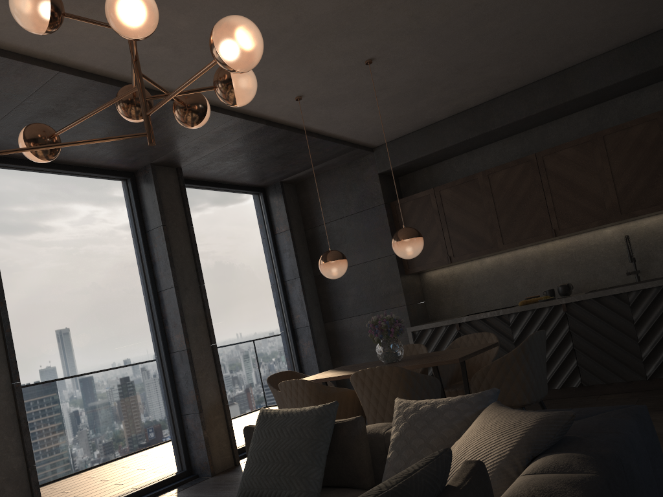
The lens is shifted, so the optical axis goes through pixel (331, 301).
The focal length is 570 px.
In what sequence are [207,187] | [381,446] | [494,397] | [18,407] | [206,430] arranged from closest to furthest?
[494,397], [381,446], [18,407], [206,430], [207,187]

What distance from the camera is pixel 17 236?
4.58m

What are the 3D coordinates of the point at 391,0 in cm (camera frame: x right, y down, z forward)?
(37, -188, 357)

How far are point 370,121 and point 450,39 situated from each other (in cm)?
152

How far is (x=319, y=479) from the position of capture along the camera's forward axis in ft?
8.52

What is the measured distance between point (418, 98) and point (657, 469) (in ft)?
13.5

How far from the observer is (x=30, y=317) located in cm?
454

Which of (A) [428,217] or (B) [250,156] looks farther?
(A) [428,217]

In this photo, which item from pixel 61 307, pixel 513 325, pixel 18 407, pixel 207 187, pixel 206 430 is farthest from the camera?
pixel 207 187

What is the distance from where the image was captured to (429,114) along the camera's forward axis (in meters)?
5.85

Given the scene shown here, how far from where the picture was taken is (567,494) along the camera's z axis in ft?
4.86

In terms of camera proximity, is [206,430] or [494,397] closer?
[494,397]

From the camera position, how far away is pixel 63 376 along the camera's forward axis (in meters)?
4.66

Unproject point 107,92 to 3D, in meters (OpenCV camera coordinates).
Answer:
(-1.52, -1.42, 3.89)

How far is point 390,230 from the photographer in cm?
656

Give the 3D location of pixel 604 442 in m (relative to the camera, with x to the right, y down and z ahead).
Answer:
(0.88, 0.46, 1.85)

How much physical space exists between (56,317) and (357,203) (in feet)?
11.6

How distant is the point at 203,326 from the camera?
5606mm

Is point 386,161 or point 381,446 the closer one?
point 381,446

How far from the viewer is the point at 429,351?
6309 mm

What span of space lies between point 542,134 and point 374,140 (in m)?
1.77

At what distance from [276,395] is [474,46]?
322 cm

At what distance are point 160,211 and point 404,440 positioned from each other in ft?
12.5
